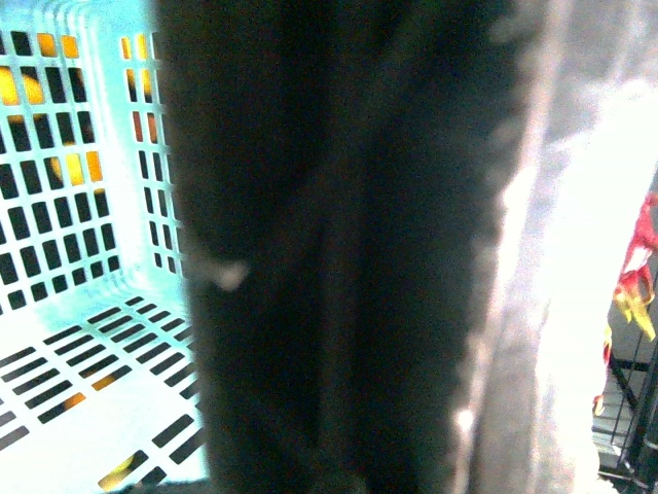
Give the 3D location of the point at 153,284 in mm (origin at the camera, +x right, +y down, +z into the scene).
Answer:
(-141, 26, 329)

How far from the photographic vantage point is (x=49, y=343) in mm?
291

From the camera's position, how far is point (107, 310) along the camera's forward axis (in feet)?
1.059

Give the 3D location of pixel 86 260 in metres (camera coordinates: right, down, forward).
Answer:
(-0.183, 0.007, 0.309)

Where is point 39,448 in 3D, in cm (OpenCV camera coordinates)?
(-15.6, 10.6, 22.0)

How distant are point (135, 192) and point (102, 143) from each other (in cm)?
4.0

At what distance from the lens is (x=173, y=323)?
1.021 feet

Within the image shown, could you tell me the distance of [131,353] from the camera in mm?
281

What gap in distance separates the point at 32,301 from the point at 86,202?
79 mm

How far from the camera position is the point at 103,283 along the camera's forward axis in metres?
0.321

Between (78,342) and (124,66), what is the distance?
19.5 centimetres

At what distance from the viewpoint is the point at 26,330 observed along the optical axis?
0.942ft

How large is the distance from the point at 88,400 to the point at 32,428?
0.029 metres

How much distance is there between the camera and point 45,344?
290 millimetres

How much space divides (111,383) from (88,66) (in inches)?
8.23

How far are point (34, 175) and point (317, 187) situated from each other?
28.0 cm

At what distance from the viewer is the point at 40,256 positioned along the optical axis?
0.286 m

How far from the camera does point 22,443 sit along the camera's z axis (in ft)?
0.729
